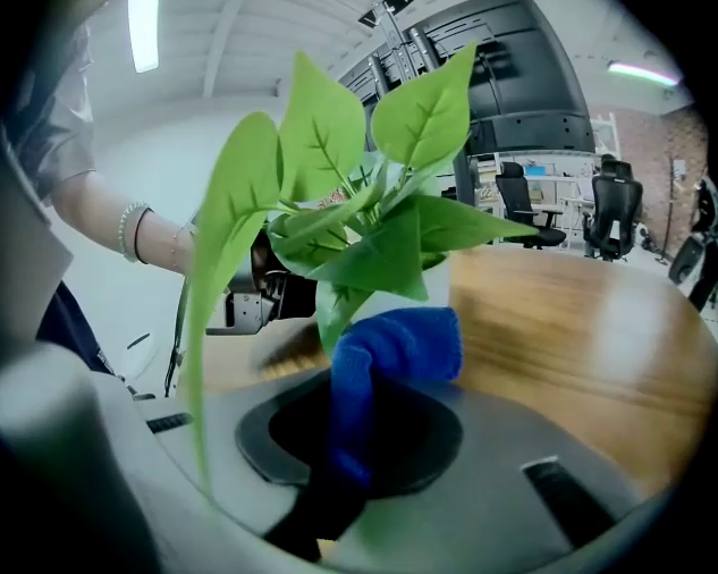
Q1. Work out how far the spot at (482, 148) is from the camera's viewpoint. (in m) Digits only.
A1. 0.392

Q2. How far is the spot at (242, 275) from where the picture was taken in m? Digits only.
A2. 0.126

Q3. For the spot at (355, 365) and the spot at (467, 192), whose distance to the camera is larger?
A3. spot at (467, 192)

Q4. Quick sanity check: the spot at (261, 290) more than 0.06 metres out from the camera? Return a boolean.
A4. true

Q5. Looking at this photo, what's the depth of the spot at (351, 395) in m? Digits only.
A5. 0.081

